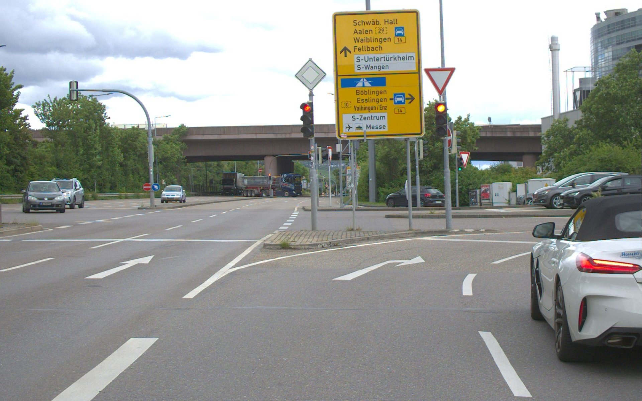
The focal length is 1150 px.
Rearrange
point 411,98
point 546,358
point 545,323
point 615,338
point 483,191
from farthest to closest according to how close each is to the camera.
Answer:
point 483,191 > point 411,98 > point 545,323 > point 546,358 > point 615,338

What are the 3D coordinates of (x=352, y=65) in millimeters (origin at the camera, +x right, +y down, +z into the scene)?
(855, -3330, 29292)

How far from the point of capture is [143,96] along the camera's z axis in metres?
59.5

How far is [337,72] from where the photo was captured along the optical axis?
96.2 feet

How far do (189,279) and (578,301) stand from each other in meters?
8.49

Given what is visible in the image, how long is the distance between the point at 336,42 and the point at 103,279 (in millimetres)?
14600

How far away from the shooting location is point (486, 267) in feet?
60.0

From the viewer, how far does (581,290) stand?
27.6ft

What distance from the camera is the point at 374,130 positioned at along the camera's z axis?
29.3 metres

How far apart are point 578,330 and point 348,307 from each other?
445 cm

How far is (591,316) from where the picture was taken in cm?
809

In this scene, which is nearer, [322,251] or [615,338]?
[615,338]

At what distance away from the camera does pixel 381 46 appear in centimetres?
2930

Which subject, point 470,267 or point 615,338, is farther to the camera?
point 470,267

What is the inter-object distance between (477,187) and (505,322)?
6105cm

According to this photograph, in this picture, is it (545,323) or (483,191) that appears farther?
(483,191)

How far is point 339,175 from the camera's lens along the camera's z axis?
62.1m

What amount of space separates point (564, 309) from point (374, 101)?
67.0 feet

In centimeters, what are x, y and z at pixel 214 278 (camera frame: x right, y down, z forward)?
(-146, 114, 1602)

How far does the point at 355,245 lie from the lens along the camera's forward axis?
2395 centimetres

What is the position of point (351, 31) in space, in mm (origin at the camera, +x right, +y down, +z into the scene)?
(847, -4199, 29327)

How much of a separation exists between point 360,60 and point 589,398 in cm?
2198

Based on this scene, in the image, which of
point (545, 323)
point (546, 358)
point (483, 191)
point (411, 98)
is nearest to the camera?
point (546, 358)
